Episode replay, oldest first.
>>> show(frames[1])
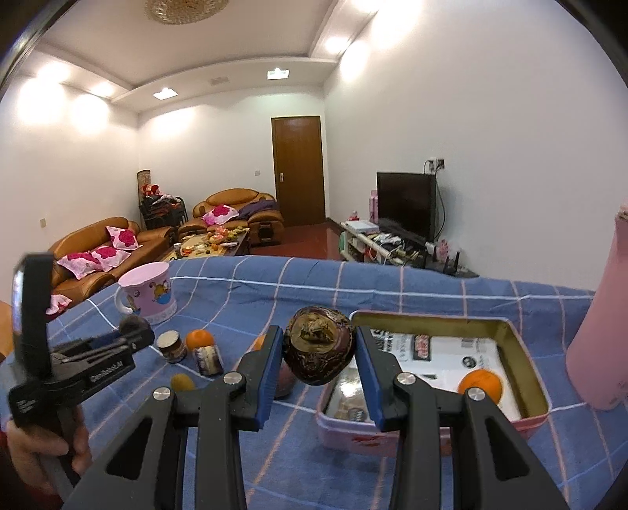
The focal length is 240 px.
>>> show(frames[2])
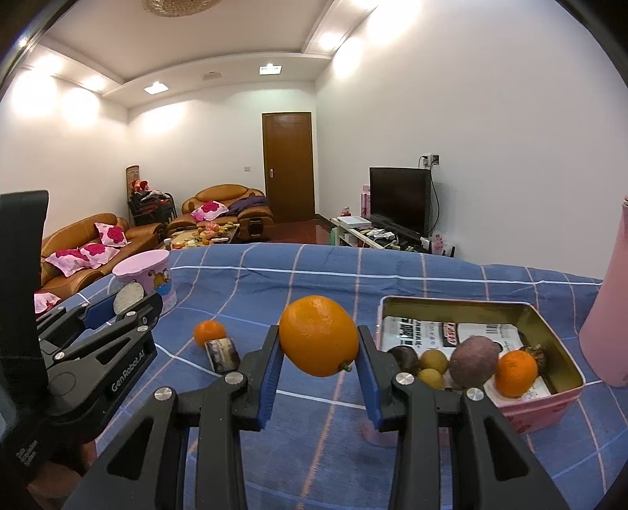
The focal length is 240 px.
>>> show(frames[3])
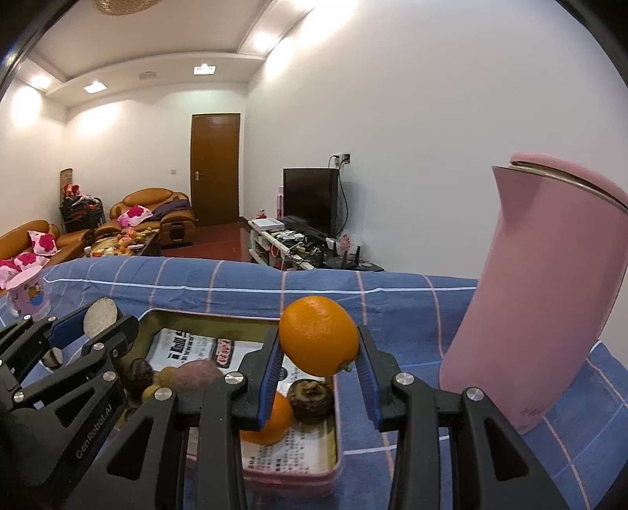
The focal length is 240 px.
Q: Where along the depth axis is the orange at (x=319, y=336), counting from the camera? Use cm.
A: 9.8
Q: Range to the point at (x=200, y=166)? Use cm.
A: 359.5
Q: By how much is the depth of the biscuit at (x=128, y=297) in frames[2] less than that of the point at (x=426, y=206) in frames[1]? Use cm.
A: 126.2
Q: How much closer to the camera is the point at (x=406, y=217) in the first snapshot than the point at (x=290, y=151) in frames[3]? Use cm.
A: 55.4
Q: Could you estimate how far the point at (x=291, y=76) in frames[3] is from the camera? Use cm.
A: 196.0
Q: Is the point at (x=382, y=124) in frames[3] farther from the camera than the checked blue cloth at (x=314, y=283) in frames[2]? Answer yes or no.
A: yes
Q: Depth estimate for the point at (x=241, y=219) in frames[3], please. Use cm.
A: 434.5
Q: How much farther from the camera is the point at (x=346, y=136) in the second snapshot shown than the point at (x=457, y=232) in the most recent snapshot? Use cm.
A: 183.0
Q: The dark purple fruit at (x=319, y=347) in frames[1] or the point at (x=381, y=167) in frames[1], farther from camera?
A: point at (x=381, y=167) in frames[1]
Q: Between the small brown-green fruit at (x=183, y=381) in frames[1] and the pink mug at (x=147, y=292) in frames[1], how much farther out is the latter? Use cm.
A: 11.2
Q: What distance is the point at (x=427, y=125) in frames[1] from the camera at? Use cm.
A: 139.1
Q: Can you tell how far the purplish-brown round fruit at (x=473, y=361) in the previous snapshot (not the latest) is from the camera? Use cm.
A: 15.5
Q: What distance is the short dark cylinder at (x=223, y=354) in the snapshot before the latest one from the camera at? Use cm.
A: 20.5
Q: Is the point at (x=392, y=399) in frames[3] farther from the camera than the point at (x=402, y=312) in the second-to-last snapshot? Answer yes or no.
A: no
